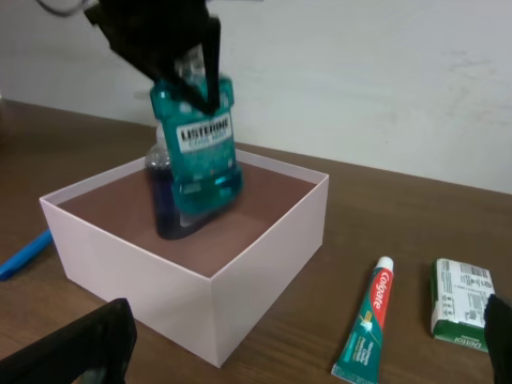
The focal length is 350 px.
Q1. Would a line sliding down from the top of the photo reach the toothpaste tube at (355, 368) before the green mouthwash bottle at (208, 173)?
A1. no

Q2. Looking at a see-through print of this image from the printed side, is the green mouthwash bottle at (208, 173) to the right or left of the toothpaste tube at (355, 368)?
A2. left

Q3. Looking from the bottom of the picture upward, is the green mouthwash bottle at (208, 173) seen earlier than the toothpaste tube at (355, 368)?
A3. no

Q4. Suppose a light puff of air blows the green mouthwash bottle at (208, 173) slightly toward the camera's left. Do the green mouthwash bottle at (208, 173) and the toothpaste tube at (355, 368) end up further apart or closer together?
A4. further apart

